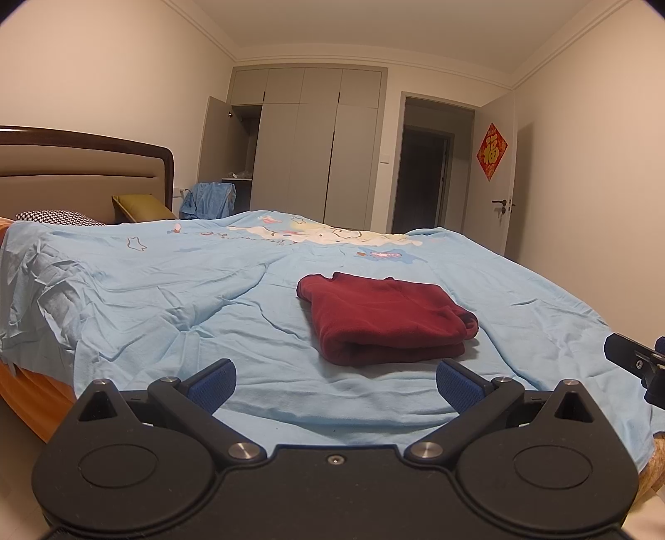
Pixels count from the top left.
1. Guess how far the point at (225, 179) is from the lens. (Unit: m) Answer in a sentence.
Along the camera's viewing axis, the point at (225, 179) is 3.33 m out.
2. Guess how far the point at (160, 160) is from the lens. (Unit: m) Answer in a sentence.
The distance between the lens and the point at (160, 160) is 2.00 m.
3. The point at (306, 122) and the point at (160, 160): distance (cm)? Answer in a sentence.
The actual distance between the point at (306, 122) and the point at (160, 160) is close to 169 cm.
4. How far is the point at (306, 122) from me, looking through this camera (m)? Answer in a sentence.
From the lens, the point at (306, 122) is about 3.05 m away.
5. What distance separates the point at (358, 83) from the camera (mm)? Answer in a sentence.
Along the camera's viewing axis, the point at (358, 83) is 2894 mm out.
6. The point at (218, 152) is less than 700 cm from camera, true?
Yes.
